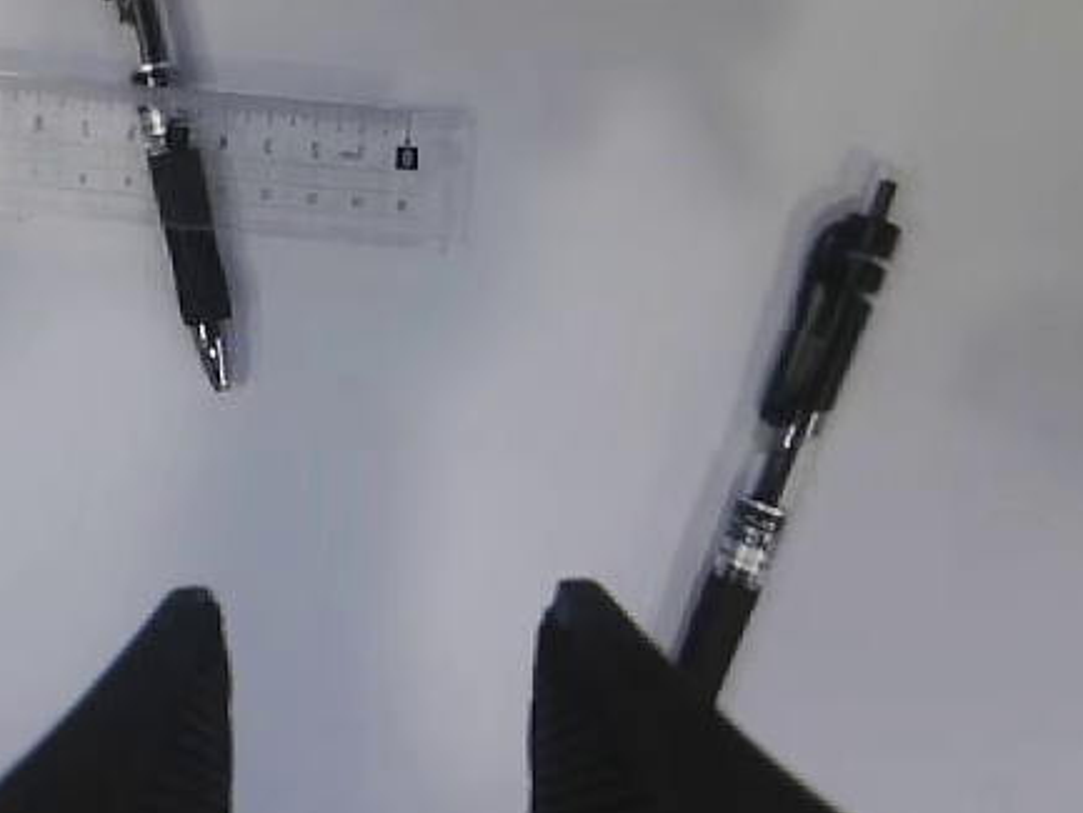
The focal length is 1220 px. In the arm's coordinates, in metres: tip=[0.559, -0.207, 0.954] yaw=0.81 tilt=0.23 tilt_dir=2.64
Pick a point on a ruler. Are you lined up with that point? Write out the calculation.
Ruler: at (81, 143)
Where the gripper would land: (398, 332)
Offset right in the picture ≈ -0.069 m
Offset up in the picture ≈ 0.042 m
Picture right, in the arm's axes = (cos(yaw), sin(yaw)) = (cos(0.81), sin(0.81)) = (0.689, 0.724)
Picture up, in the arm's axes = (-sin(yaw), cos(yaw)) = (-0.724, 0.689)
Move = offset right · picture right + offset up · picture up = -0.069 · (0.689, 0.724) + 0.042 · (-0.724, 0.689) = (-0.078, -0.021) m
Target = tip + move = (0.559, -0.207) + (-0.078, -0.021) = (0.481, -0.228) m
Distance to move = √((-0.078)² + (-0.021)²) = 0.081 m
Lined up (within 0.02 m)? 0.081 ≥ 0.02, so no
